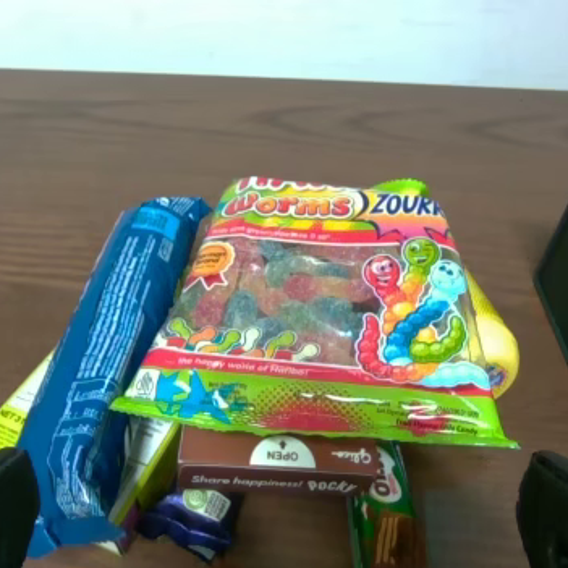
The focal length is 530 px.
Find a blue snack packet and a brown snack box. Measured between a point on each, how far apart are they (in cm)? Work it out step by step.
Blue snack packet: at (73, 434), depth ≈ 18.3 cm
Brown snack box: at (228, 462), depth ≈ 19.1 cm
Offset in the image plane ≈ 5.5 cm
Depth offset = 19.1 − 18.3 = 0.8 cm
Total distance = √(offset in the image plane² + depth offset²) = √(5.5² + 0.8²) = 5.6 cm
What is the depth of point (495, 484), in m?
0.242
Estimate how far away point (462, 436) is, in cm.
17.8
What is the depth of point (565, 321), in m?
0.299
